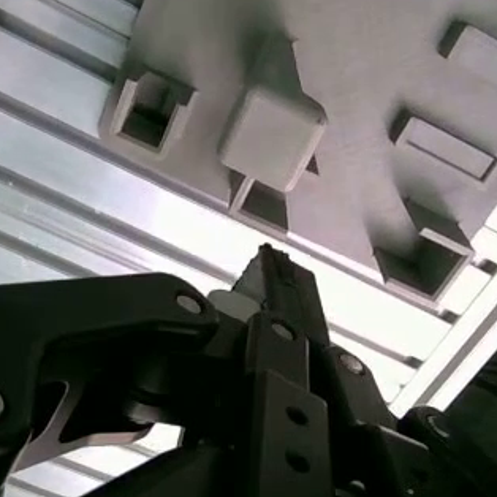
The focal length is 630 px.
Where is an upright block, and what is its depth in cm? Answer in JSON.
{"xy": [269, 125], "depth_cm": 19.7}
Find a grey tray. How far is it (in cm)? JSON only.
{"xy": [361, 30], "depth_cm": 30.7}
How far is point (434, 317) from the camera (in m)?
0.40
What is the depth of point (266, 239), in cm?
37.8
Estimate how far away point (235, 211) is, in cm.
31.8
